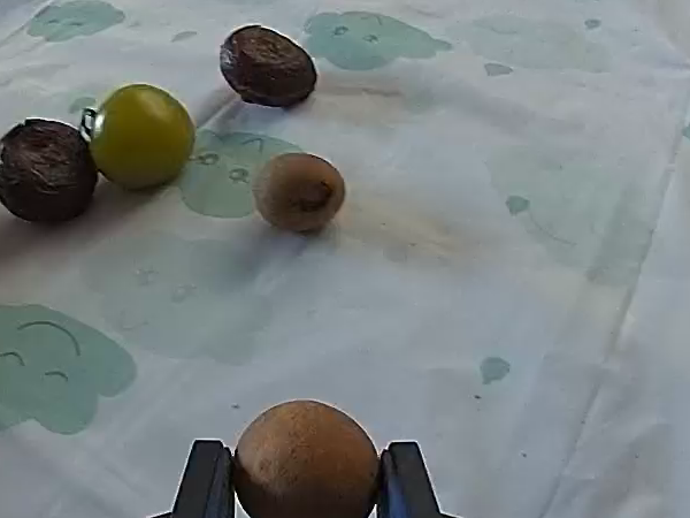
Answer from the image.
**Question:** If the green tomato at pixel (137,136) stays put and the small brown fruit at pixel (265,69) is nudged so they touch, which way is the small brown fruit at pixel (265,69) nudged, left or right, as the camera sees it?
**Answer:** left

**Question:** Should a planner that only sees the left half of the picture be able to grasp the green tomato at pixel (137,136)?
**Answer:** yes

